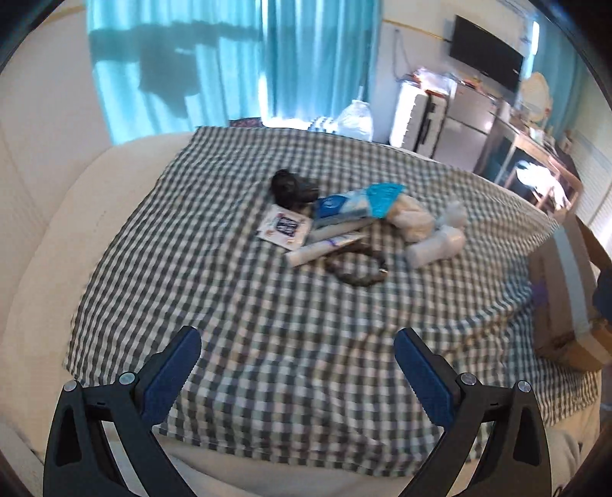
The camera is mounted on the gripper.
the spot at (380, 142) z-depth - 70.8 inches
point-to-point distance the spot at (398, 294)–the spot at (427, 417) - 6.2 inches
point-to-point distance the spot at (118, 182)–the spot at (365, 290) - 21.6 inches
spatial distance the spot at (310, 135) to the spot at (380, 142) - 68.3 inches
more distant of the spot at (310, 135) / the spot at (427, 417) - the spot at (310, 135)
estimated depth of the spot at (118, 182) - 15.8 inches
